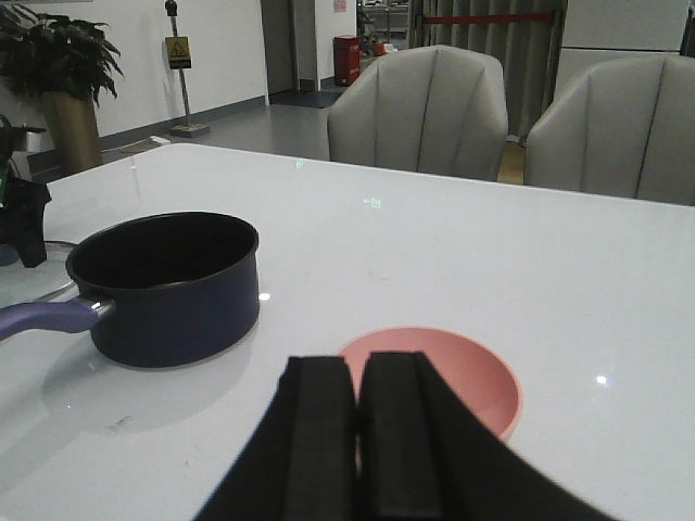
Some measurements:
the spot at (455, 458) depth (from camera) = 3 in
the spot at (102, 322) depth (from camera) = 18 in
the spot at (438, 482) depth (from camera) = 3 in
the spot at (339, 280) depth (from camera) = 24 in
